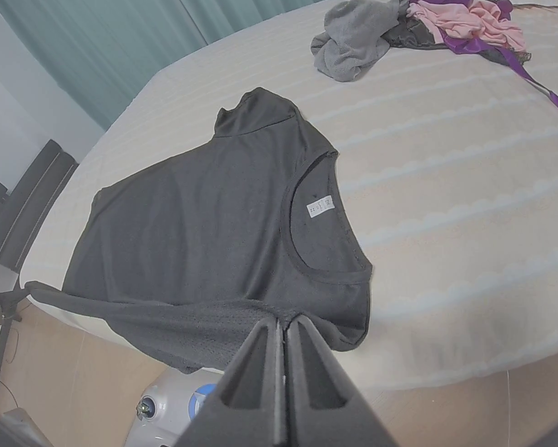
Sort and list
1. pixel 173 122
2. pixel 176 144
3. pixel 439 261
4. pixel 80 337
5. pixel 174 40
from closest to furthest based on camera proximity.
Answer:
pixel 439 261
pixel 176 144
pixel 173 122
pixel 80 337
pixel 174 40

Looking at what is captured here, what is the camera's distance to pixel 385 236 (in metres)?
0.235

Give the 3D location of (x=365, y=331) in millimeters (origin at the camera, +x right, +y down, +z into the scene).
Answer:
(78, 98, 199)

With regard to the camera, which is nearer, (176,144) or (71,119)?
(176,144)

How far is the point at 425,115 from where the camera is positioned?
286 millimetres

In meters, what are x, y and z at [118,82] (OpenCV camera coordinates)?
(-1.473, -1.243, 1.640)

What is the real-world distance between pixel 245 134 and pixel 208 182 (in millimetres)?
114

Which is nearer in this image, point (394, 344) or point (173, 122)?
point (394, 344)

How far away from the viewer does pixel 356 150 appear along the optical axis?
30.5 cm

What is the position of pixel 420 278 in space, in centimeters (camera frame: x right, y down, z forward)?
(13.2, 5.4, 20.1)

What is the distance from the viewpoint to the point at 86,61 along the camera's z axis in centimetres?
140.9

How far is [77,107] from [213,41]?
1674 mm

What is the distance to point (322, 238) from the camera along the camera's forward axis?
261mm

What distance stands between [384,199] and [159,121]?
2.360ft

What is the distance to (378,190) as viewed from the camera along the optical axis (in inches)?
10.36

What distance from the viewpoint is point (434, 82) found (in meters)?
0.311

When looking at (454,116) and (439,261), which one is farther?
(454,116)

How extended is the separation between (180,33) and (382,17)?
1.613 meters

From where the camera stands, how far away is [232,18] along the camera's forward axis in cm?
120.0

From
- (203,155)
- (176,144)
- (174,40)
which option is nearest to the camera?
(203,155)

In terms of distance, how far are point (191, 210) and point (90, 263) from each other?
279 millimetres

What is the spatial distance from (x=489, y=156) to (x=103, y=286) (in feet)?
2.025

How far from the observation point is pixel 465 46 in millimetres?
313
